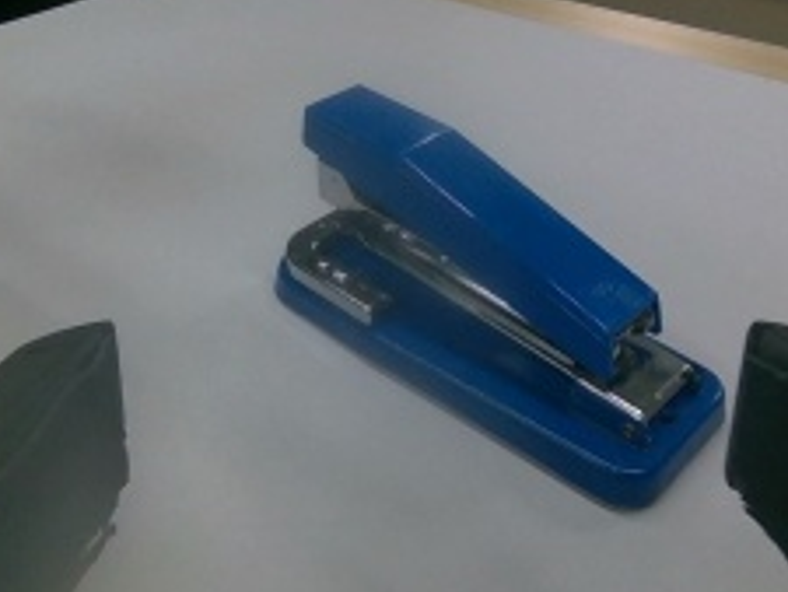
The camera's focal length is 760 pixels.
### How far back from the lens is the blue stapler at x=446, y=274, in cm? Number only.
20.9

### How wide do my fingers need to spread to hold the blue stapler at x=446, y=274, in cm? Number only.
5.9

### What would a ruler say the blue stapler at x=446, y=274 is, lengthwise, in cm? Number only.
13.0

